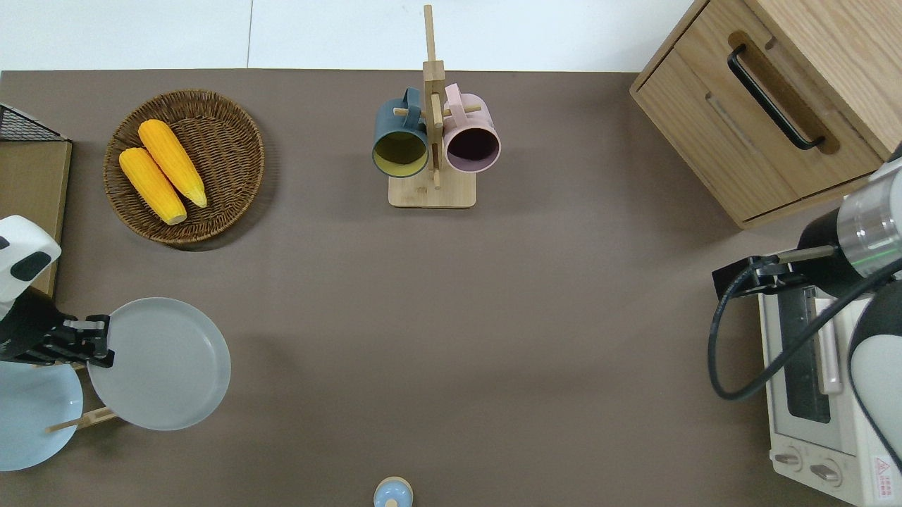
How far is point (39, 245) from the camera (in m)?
0.459
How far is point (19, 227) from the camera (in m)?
0.468
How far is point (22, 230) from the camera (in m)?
0.466
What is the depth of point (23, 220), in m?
0.477
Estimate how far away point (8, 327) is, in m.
0.462
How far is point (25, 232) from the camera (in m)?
0.465
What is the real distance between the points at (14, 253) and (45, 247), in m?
0.023
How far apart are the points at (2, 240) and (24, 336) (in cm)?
9.7
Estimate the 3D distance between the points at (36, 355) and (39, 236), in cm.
16.2
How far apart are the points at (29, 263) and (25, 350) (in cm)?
9.9
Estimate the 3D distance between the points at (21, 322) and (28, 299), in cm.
2.3
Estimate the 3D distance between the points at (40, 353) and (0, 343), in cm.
7.6
